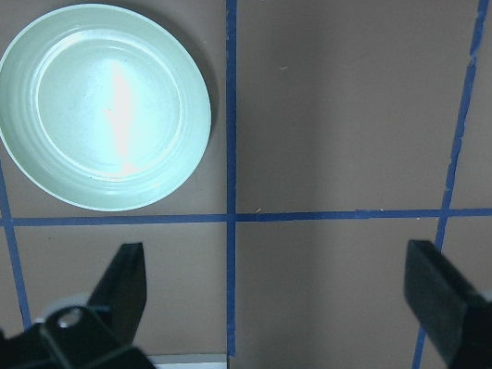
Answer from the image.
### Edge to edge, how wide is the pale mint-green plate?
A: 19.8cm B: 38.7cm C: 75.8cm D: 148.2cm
A: 19.8cm

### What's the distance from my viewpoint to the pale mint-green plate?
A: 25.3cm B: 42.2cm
B: 42.2cm

